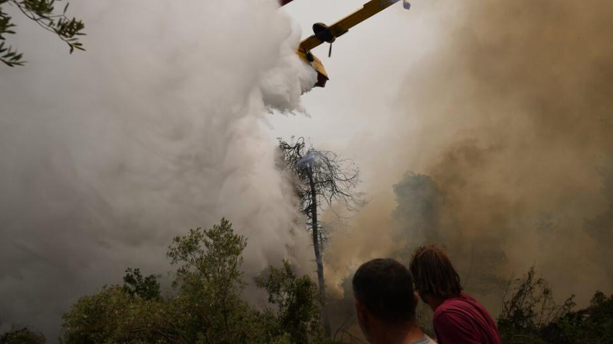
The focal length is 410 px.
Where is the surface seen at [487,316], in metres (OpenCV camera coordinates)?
(1.06, 0.84, 2.41)

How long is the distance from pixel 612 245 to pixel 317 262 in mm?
11303

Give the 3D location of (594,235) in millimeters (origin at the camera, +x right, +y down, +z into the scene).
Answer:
(11132, 2451, 16024)

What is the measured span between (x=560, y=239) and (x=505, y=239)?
1.98 meters

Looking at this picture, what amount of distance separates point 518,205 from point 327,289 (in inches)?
353

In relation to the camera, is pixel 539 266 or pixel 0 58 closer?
pixel 0 58

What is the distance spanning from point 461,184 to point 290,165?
7821mm

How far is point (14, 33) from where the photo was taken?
2491mm

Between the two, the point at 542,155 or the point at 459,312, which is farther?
the point at 542,155

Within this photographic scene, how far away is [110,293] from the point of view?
9.66 metres

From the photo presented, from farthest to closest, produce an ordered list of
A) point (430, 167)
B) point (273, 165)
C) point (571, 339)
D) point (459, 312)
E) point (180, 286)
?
point (430, 167) > point (273, 165) > point (571, 339) > point (180, 286) > point (459, 312)

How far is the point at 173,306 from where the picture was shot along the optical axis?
8.15 m

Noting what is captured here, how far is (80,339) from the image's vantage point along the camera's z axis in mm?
10344

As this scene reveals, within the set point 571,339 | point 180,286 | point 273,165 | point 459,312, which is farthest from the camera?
point 273,165

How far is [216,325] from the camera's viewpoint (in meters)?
7.69

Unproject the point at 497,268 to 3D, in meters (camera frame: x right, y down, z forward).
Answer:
(7.74, 3.91, 16.83)

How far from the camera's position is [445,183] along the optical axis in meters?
19.0

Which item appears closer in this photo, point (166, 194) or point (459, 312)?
point (459, 312)

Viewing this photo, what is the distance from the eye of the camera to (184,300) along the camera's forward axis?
7.88m

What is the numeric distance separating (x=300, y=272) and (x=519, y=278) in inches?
336

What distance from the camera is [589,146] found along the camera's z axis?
16980mm

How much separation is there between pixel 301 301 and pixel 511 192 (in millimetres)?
12245

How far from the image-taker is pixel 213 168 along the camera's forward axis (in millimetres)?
12505
